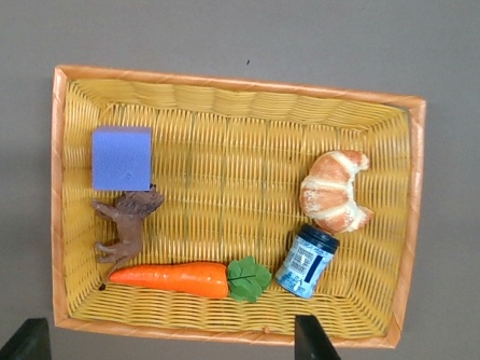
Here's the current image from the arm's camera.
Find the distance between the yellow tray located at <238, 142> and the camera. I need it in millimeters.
Roughly 495mm
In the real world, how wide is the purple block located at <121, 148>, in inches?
Roughly 2.3in
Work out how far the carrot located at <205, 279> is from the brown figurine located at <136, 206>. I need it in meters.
Roughly 0.116m
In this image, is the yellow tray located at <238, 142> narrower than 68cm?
Yes
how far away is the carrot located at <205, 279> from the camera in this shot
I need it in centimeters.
Roughly 48.1cm
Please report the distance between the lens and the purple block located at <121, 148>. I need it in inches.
Roughly 16.7in
